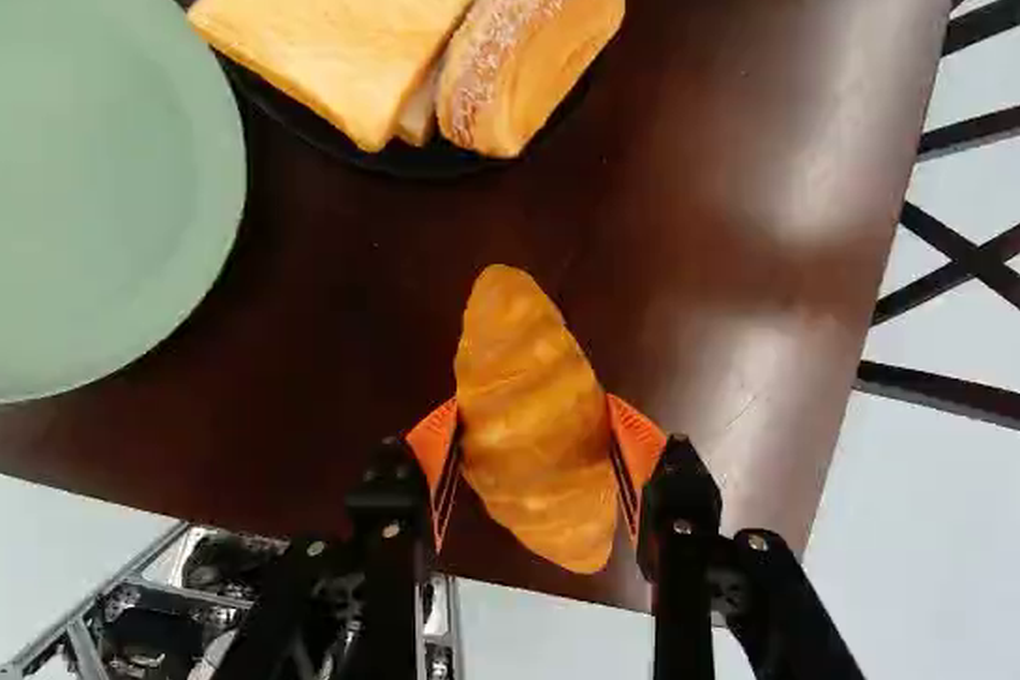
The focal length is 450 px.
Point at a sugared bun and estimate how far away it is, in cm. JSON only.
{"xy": [530, 53], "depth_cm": 23.5}
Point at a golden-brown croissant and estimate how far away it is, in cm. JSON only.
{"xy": [534, 403], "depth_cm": 16.6}
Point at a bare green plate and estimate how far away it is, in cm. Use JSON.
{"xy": [58, 178], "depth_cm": 23.7}
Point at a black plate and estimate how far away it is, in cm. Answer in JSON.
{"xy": [261, 88], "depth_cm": 24.9}
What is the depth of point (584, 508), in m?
0.178
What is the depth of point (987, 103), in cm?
126.3
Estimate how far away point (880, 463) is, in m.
1.236
